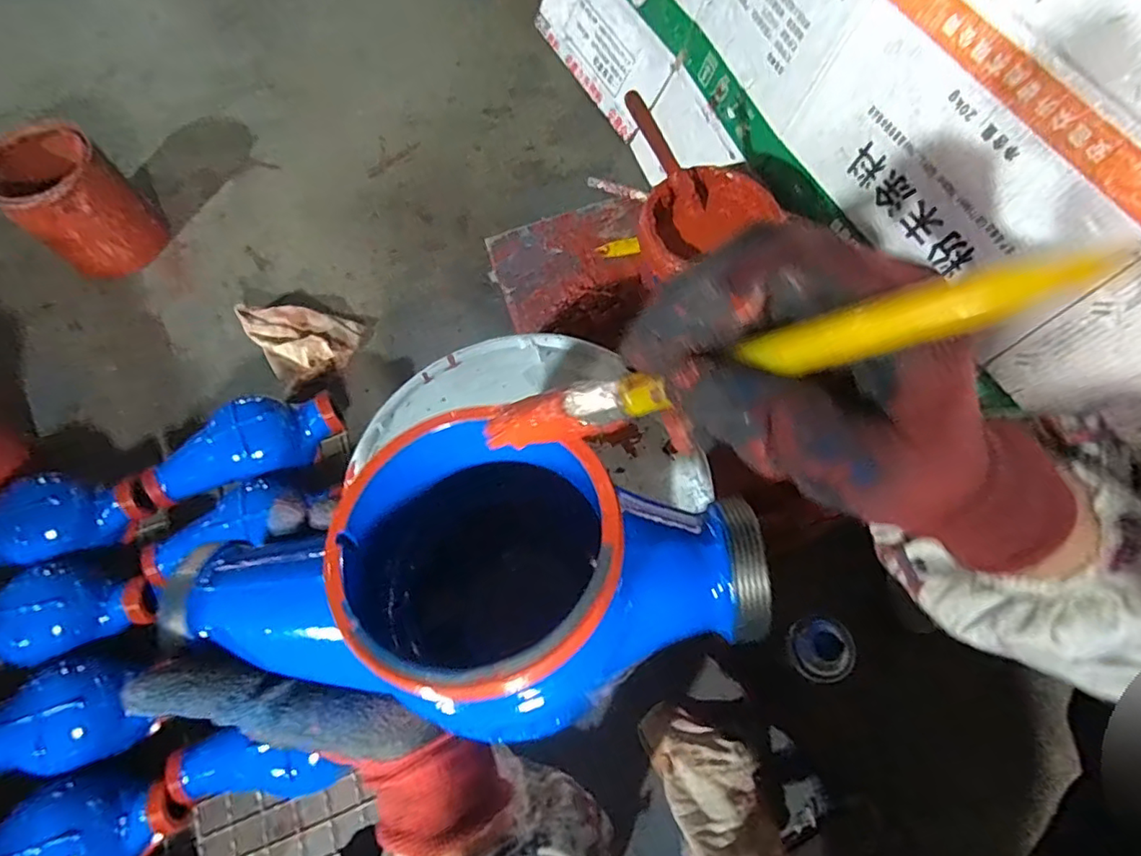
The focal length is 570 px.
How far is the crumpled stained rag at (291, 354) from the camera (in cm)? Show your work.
Opposite edges: (242, 329), (365, 329)
Real span ≈ 18.4 cm
Span in pixels = 365 − 242 = 123 px
Depth = focal length × real span ÷ span in pixels = 570 × 18.4 ÷ 123 = 85.3 cm
